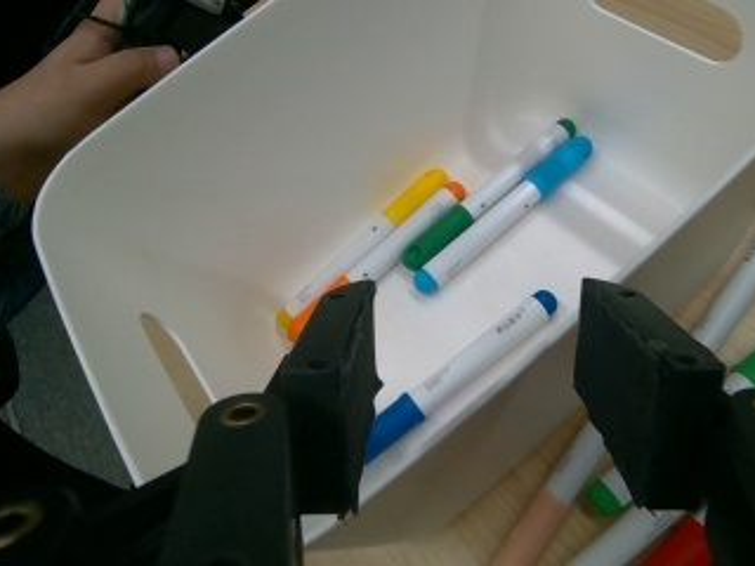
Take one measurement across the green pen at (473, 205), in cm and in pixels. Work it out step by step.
Physical size ≈ 13.2 cm
Edge pixels: (404, 265), (573, 121)
Size in the image = sqrt((573 - 404)^2 + (265 - 121)^2) = 222 px
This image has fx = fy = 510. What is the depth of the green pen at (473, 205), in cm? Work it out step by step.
Distance = focal length * physical size / size in the image = 510 * 13.2 / 222 = 30.3 cm
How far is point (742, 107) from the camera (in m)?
0.219
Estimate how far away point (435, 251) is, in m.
0.298
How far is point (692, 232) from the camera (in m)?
0.143
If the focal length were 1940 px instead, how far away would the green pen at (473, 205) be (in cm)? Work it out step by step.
Distance = focal length * physical size / size in the image = 1940 * 13.2 / 222 = 115.4 cm
